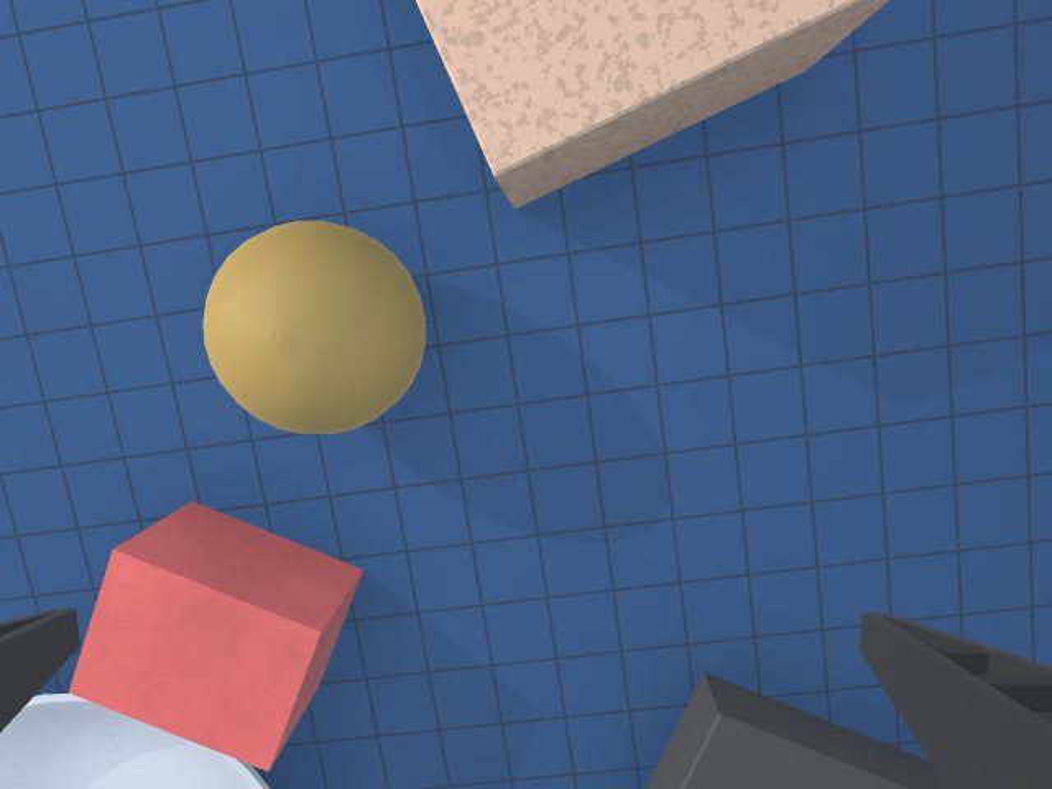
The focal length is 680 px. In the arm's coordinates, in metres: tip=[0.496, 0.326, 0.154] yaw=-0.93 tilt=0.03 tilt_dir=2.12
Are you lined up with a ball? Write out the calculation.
Ball: at (314, 327)
Spot straight below the gripper: (524, 410)
Offset right in the picture ≈ -0.053 m
Offset up in the picture ≈ 0.034 m
Picture right, in the arm's axes = (cos(yaw), sin(yaw)) = (cos(-0.93), sin(-0.93)) = (0.598, -0.802)
Picture up, in the arm's axes = (-sin(yaw), cos(yaw)) = (0.802, 0.598)
Move = offset right × picture right + offset up × picture up = -0.053 × (0.598, -0.802) + 0.034 × (0.802, 0.598) = (-0.004, 0.063) m
Target = tip + move = (0.496, 0.326) + (-0.004, 0.063) = (0.492, 0.389) m
Distance to move = √((-0.004)² + 0.063²) = 0.063 m
Lined up (within 0.02 m)? 0.063 ≥ 0.02, so no
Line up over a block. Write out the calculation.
Block: at (214, 632)
Spot straight below the gripper: (524, 410)
Offset right in the picture ≈ -0.098 m
Offset up in the picture ≈ -0.064 m
Picture right, in the arm's axes = (cos(yaw), sin(yaw)) = (cos(-0.93), sin(-0.93)) = (0.598, -0.802)
Picture up, in the arm's axes = (-sin(yaw), cos(yaw)) = (0.802, 0.598)
Move = offset right × picture right + offset up × picture up = -0.098 × (0.598, -0.802) + (-0.064) × (0.802, 0.598) = (-0.110, 0.040) m
Target = tip + move = (0.496, 0.326) + (-0.110, 0.040) = (0.386, 0.366) m
Distance to move = √((-0.110)² + 0.040²) = 0.117 m
Lined up to begin with (within 0.02 m)? 0.117 ≥ 0.02, so no
